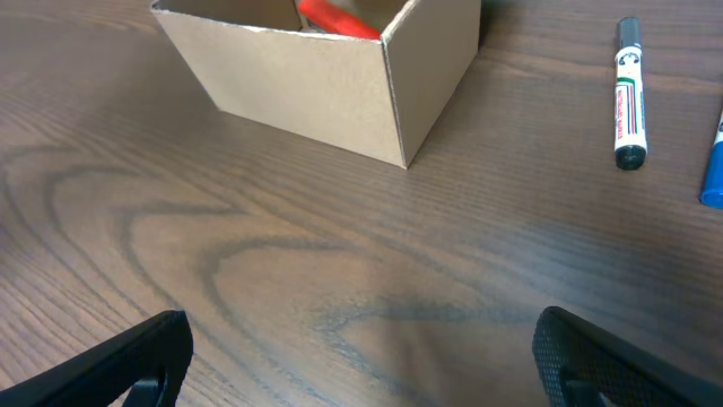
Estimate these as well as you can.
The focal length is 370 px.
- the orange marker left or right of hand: left
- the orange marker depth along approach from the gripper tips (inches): 10.7
